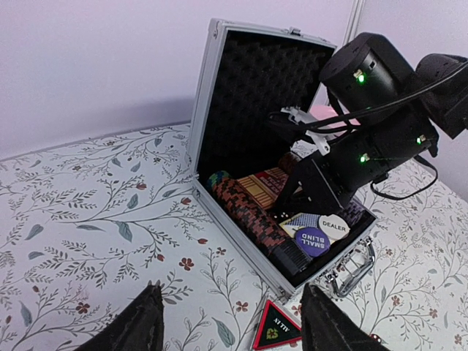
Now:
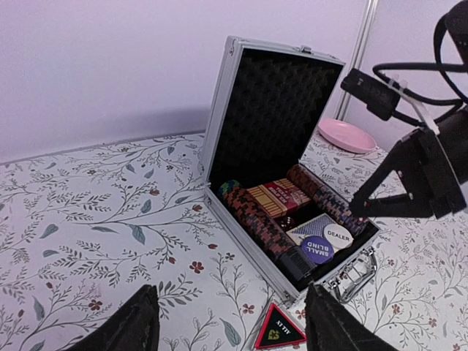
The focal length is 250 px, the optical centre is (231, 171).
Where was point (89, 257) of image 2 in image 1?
[75, 258]
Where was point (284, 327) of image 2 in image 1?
[282, 325]
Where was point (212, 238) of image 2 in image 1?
[202, 232]
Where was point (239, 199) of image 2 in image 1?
[229, 190]
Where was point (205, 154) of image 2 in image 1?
[191, 144]
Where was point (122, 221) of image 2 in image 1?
[108, 218]
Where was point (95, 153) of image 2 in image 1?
[80, 148]
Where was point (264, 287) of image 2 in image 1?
[258, 283]
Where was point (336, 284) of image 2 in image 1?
[333, 277]
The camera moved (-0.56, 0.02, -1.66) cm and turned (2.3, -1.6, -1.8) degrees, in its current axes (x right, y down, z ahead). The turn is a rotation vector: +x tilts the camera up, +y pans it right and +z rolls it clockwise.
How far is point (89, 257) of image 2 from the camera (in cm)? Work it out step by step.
Same point in image 1: (75, 258)
Lens distortion: too large to triangulate
Depth by eye ≈ 25.8 cm
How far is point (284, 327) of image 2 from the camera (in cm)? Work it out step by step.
Same point in image 1: (282, 325)
Lens distortion: too large to triangulate
Depth by eye ≈ 22.6 cm
